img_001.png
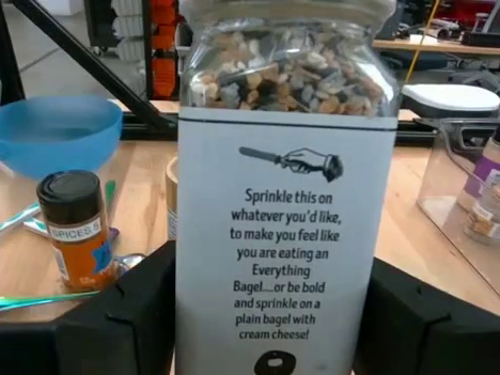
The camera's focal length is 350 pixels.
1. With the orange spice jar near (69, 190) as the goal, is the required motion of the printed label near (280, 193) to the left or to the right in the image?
Left
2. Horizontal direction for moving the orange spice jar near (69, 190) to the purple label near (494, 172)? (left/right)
Right
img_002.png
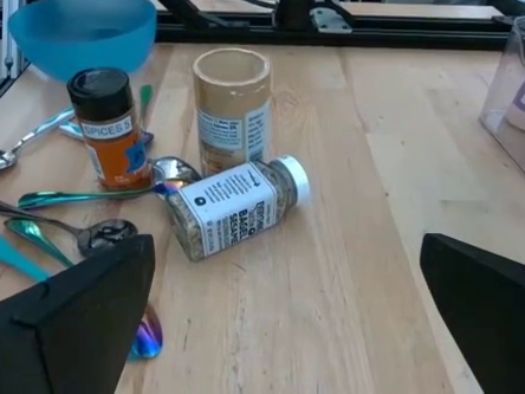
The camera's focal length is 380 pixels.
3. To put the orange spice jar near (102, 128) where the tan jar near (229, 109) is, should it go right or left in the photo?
Right
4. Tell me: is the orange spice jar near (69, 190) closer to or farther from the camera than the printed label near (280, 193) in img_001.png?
Farther
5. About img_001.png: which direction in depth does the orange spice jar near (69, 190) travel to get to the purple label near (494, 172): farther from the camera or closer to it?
Farther
